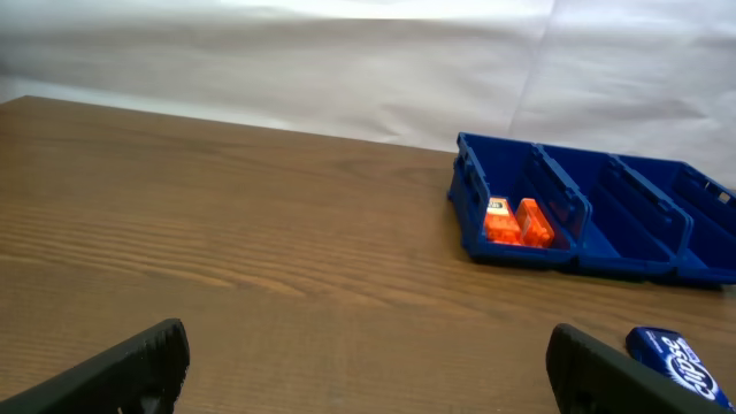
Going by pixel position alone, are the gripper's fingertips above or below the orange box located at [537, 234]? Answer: In the image, the gripper's fingertips are below the orange box located at [537, 234].
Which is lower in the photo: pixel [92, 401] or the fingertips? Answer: In the photo, pixel [92, 401] appears lower than the fingertips.
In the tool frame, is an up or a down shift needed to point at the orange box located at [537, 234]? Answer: In the gripper's frame, the vertical direction toward the orange box located at [537, 234] is down.
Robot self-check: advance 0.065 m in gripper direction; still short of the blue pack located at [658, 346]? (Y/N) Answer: Y
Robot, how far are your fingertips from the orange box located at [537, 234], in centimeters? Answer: The fingertips are 32.5 cm from the orange box located at [537, 234].
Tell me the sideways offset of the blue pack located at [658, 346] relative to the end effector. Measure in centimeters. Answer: 22.0 cm to the right, approximately.
